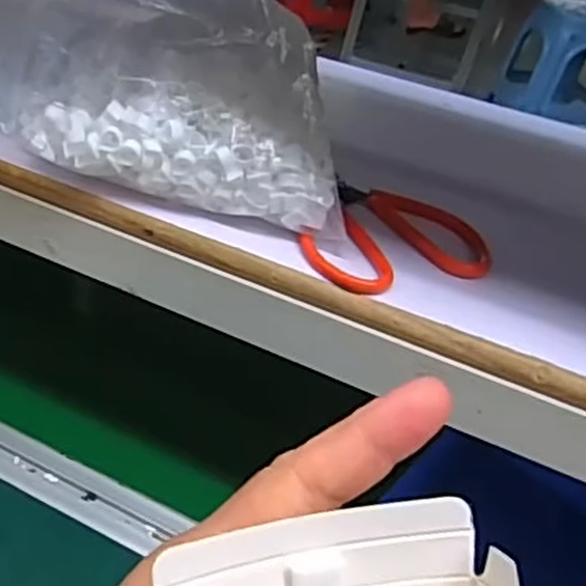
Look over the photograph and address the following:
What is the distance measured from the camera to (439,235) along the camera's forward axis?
435mm

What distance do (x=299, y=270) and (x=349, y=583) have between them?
0.721ft

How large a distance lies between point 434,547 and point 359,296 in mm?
205

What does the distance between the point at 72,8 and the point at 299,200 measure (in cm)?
16.2

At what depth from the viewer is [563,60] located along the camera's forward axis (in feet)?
8.993

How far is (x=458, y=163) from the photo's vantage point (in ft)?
2.002

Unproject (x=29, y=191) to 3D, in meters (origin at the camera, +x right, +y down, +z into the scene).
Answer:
(-0.150, -0.058, 0.400)

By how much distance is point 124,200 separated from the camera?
398 mm

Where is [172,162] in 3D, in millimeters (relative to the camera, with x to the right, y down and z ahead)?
(-63, -68, 376)

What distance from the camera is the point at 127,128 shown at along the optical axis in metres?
0.369

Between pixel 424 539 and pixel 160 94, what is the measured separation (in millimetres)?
264

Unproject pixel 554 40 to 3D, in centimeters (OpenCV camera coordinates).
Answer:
(87.3, -87.7, 272.6)

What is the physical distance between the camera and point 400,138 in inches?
23.97

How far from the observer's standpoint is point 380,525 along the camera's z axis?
0.590ft

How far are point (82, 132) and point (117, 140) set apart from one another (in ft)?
0.063

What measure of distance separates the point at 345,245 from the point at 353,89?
237 millimetres

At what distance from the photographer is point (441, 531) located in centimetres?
18.4

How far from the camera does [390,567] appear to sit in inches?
7.21
